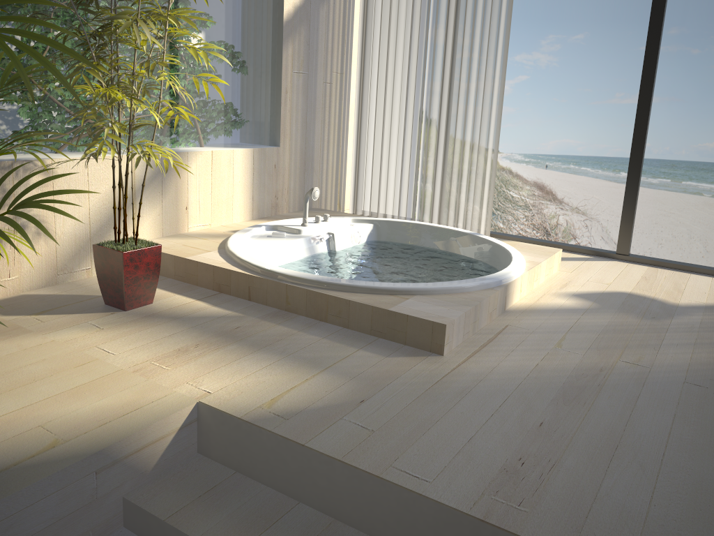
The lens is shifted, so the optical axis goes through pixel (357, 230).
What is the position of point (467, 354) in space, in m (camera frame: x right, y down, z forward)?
(0.42, 0.47, 2.35)

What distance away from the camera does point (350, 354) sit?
2282mm

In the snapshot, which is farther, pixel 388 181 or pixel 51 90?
pixel 388 181

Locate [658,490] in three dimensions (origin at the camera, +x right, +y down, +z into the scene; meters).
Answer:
(0.76, 0.65, 1.56)

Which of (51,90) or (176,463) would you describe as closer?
(176,463)

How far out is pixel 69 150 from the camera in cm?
293

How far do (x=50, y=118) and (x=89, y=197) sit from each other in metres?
0.41

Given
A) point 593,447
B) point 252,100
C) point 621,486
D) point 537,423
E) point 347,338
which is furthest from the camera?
point 252,100

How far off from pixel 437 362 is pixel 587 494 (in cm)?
80

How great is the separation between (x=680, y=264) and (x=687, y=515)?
8.79ft

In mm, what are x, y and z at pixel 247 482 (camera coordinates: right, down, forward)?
(-316, 724, 1776)

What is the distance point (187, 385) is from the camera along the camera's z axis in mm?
1975

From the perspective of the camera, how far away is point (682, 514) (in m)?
1.47

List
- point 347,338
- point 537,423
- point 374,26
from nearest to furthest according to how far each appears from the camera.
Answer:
point 537,423 → point 347,338 → point 374,26

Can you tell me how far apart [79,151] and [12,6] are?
0.68m

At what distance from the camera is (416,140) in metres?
4.58

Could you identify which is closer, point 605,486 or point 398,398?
point 605,486

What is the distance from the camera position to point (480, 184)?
4.34 meters

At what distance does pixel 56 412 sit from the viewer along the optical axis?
5.81ft

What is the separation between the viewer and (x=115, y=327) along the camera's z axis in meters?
2.42

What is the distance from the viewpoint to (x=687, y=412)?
6.50 feet

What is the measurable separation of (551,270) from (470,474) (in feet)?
7.04

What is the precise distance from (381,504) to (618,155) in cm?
1317
